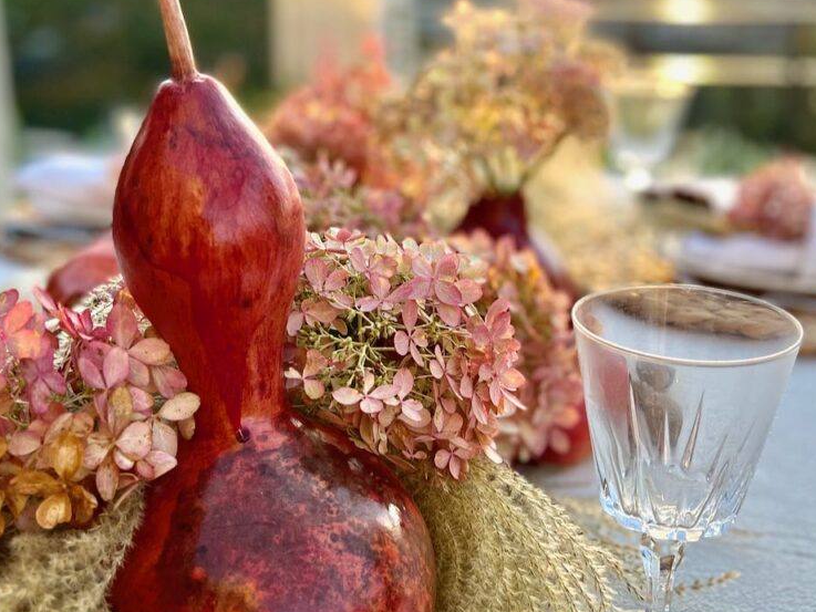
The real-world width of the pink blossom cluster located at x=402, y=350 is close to 4.3 inches.
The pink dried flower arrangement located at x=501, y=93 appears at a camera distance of 34.4 inches.
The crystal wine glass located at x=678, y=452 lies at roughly 23.9 inches from the camera.
